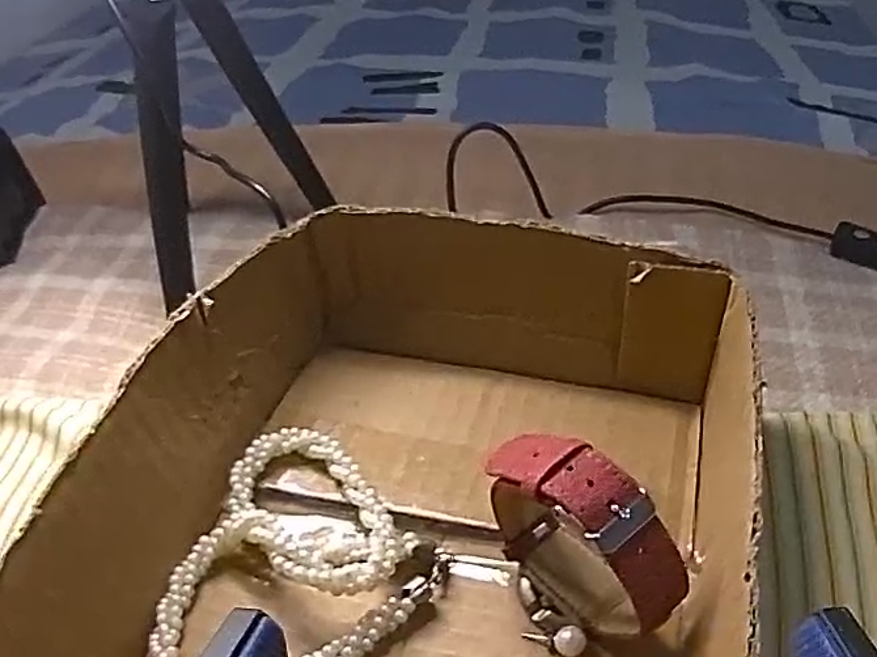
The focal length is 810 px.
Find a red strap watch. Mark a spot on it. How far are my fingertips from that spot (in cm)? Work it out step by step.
Where the fingertips would meet: pixel (545, 627), depth: about 12.9 cm
Red strap watch: pixel (573, 517), depth: about 18.9 cm
Ahead = object depth - fingertip depth = 18.9 - 12.9 = 6.0 cm
Right of the fingertips: about 0.7 cm
Down from the fingertips: about -1.0 cm
Distance = sqrt(ahead^2 + right^2 + down^2) = sqrt(6.0^2 + 0.7^2 + (-1.0)^2) = 6.1 cm
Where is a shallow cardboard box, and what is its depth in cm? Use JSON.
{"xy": [428, 340], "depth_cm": 30.9}
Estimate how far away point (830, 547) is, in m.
0.250
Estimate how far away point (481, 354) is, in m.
0.307
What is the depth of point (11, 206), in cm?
38.8
